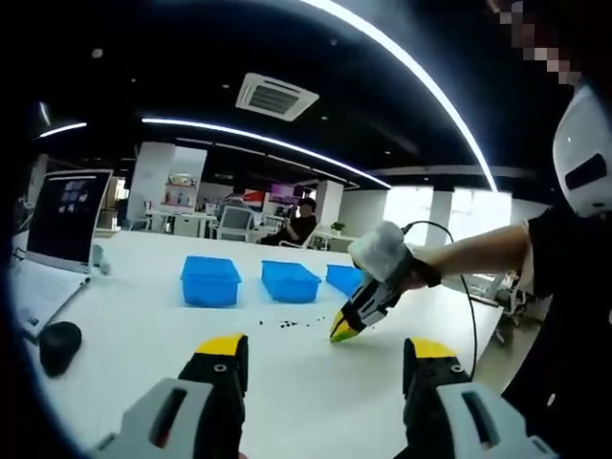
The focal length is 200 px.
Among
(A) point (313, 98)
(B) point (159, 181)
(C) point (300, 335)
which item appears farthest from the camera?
(B) point (159, 181)

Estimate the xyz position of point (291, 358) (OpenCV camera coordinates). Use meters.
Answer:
(-0.041, 0.152, 0.244)

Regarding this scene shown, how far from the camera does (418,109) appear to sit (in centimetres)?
186.3

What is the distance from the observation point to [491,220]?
320.7cm

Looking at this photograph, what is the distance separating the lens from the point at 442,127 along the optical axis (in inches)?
81.14

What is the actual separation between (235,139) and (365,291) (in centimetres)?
472.3

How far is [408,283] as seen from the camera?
0.261 meters

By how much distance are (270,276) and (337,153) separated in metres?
4.111

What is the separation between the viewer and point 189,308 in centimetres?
29.6

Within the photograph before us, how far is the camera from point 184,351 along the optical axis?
7.41 inches

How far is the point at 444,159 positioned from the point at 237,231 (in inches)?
147.24

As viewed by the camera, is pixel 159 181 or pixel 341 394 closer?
pixel 341 394

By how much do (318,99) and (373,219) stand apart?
3.425m

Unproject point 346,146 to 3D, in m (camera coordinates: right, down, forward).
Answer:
(0.499, -1.937, 3.541)

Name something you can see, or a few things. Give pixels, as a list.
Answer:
- dark mouse (59, 344)
- laptop (67, 218)

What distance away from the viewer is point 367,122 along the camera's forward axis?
2.521 m

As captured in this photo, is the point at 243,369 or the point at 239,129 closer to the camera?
the point at 243,369

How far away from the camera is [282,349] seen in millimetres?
260
